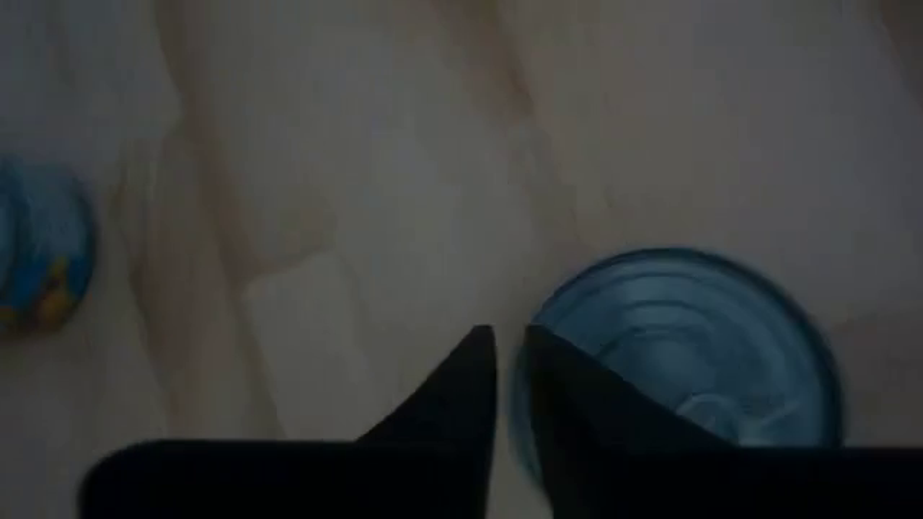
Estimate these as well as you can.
Tell me the distance from the viewpoint to the round blue-labelled tuna tin at <46, 215>. Answer in millimetres. -> Its depth is about 189mm.
What two moves in the plane normal to the approach direction would put the TCP in line with the round blue-labelled tuna tin at <46, 215> in millimetres? -> 181mm left and 7mm up in the gripper's frame.
